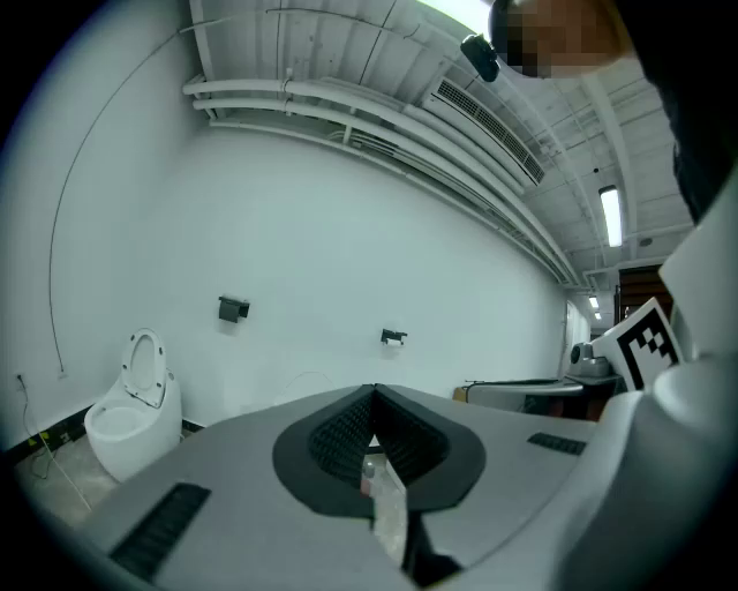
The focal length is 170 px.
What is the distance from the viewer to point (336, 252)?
1223mm

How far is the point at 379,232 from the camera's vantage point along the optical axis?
1.342m

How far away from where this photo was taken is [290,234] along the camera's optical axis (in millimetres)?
1123

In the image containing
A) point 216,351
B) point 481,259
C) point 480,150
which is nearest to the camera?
point 216,351

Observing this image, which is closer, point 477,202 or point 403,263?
point 403,263

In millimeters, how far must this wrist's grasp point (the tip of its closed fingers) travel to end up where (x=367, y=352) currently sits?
1198

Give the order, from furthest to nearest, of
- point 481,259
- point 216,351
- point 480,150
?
1. point 481,259
2. point 480,150
3. point 216,351

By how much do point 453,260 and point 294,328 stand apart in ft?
4.939

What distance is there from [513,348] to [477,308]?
3.173ft

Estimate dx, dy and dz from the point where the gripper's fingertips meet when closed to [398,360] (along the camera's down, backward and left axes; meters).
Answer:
(0.449, -1.218, -0.209)

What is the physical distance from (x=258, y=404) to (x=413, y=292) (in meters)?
1.443

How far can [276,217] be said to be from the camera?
1.094m

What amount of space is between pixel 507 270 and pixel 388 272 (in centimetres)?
171.9

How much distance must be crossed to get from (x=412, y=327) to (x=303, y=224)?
45.13 inches

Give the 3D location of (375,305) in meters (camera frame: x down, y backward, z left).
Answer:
(0.058, -1.294, -0.032)

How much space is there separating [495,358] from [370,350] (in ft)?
5.089

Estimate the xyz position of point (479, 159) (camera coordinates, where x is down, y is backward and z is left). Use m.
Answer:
(-1.156, -1.090, -0.905)

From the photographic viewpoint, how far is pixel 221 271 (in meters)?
0.961

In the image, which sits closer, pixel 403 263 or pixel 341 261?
pixel 341 261

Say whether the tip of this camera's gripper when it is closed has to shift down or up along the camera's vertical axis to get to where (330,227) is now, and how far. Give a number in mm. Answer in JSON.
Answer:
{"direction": "up", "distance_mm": 569}

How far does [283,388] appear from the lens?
3.427ft

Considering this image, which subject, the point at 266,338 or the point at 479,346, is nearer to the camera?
the point at 266,338

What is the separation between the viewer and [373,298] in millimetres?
1291

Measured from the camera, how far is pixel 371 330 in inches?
50.21

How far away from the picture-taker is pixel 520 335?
1933 millimetres

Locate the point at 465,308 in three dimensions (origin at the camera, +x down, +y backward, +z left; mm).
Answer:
(109, -1581, -922)

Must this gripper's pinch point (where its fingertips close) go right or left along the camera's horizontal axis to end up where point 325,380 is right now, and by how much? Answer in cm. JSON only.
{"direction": "left", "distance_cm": 25.6}
